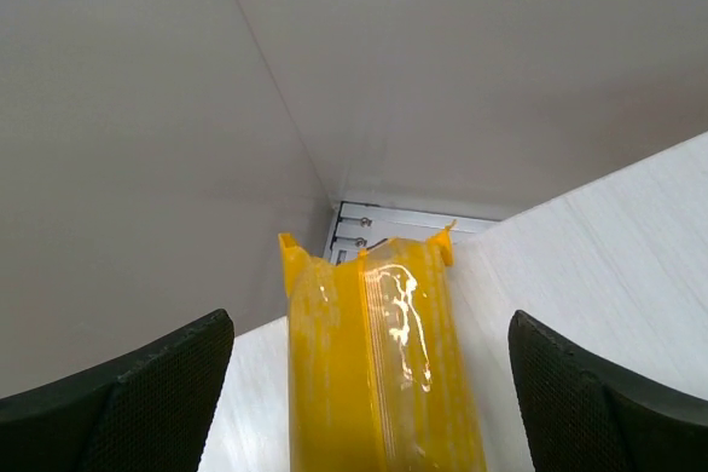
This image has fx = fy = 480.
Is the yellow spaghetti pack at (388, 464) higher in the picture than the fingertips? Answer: no
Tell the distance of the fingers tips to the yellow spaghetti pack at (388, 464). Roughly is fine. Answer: 5 centimetres
